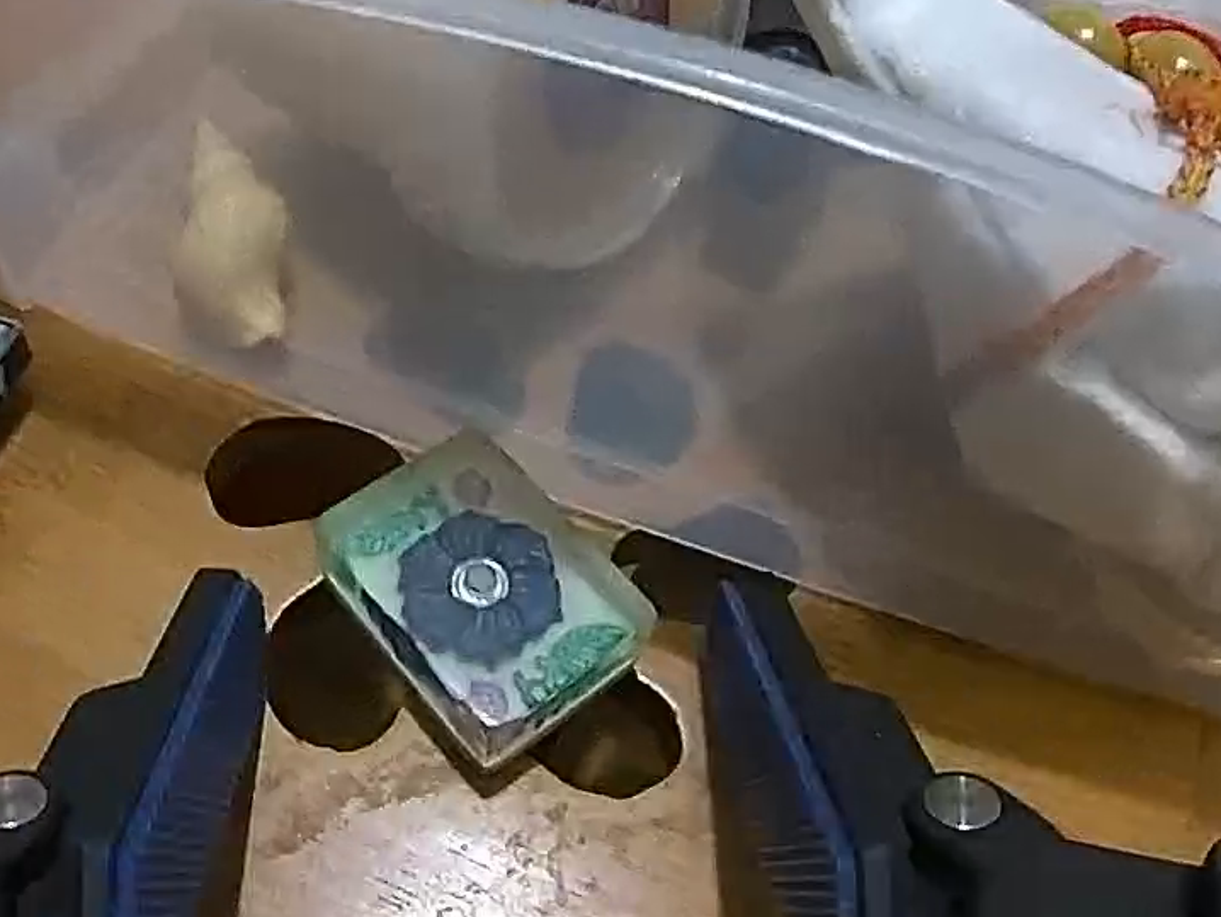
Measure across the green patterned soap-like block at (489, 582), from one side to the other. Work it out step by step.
True size ≈ 2.6 cm
Edge pixels: (394, 657), (568, 521)
Size in pixels = √((568 − 394)² + (657 − 521)²) = 221 px
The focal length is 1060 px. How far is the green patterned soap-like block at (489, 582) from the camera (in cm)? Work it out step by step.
Distance = focal length × true size ÷ size in pixels = 1060 × 2.6 ÷ 221 = 12.5 cm
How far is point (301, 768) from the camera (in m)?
0.115
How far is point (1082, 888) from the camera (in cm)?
6.4
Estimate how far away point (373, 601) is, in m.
0.118
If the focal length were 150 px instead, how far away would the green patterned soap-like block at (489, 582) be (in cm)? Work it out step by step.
Distance = focal length × true size ÷ size in pixels = 150 × 2.6 ÷ 221 = 1.8 cm
